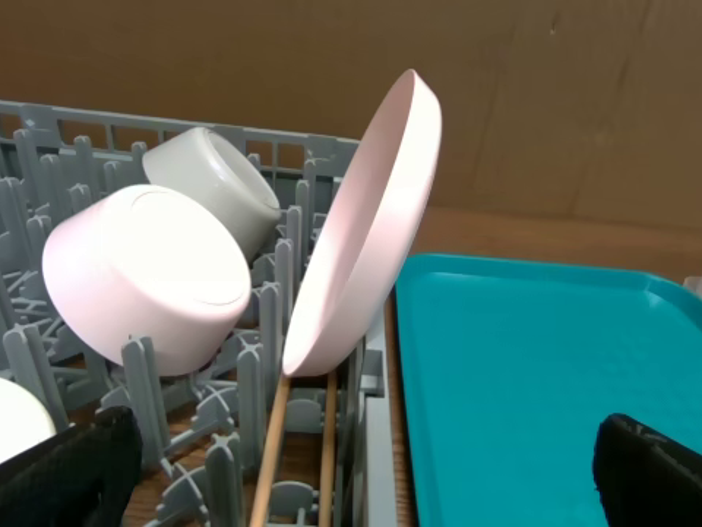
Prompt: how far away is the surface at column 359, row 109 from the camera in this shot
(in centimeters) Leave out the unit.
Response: 55.2

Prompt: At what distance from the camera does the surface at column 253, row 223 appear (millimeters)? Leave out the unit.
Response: 356

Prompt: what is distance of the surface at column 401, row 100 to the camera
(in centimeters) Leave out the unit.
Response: 27.4

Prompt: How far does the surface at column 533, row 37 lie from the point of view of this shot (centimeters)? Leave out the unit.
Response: 50.9

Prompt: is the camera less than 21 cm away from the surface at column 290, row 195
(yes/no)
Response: No.

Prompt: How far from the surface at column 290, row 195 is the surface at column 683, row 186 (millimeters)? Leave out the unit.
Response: 511

